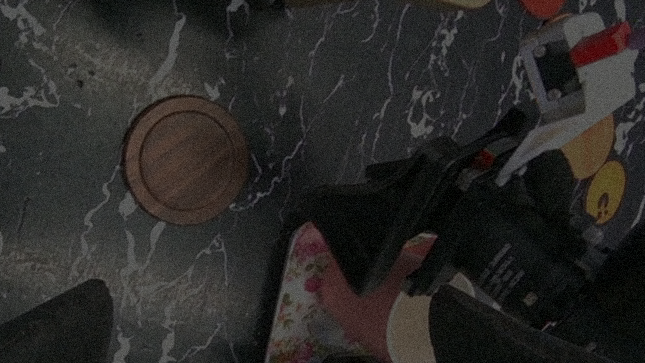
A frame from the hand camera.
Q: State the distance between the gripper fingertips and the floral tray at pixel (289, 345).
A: 30.7cm
